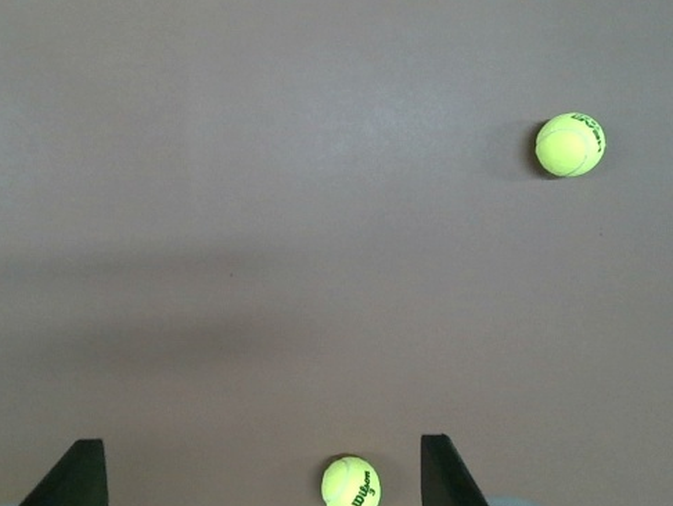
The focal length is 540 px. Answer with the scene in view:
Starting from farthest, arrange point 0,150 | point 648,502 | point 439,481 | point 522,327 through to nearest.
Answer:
point 648,502, point 522,327, point 0,150, point 439,481

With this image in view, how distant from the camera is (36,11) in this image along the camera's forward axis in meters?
0.545

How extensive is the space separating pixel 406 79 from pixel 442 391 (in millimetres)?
365

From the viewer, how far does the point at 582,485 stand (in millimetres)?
688

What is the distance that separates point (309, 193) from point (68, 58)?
29.9 centimetres

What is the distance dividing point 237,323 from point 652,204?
0.499 m

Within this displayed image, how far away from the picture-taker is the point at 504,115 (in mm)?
608

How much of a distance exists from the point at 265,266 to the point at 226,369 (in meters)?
0.131

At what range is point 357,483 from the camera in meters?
0.607

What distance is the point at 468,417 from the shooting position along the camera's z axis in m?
0.661

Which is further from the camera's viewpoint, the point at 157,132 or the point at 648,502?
the point at 648,502

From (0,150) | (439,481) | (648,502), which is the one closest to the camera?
(439,481)

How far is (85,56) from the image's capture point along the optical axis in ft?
1.825

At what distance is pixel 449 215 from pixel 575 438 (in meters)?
0.322

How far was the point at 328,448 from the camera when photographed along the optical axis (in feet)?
2.138

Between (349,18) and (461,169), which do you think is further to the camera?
(461,169)

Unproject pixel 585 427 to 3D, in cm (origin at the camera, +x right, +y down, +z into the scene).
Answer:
(30.3, 21.4, 67.6)

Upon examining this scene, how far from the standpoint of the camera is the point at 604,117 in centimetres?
61.8

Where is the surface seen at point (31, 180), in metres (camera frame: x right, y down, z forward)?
(-0.340, -0.080, 0.571)

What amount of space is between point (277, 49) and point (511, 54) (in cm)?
25.7

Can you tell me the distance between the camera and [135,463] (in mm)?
634

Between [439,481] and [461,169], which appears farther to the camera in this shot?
[461,169]

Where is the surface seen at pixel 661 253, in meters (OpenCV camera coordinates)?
(0.378, 0.000, 0.648)
